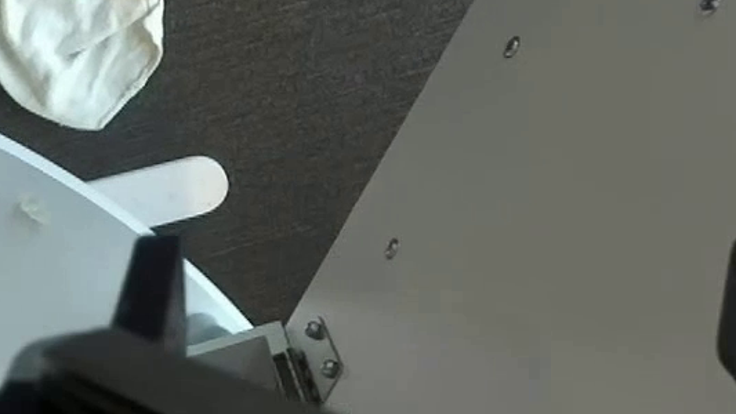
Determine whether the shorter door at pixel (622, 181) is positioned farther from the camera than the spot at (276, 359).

no

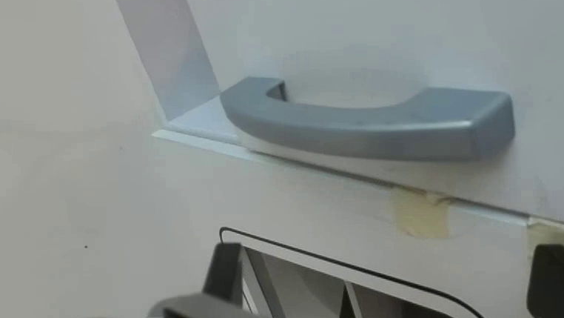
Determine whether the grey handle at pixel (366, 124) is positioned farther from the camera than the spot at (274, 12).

no

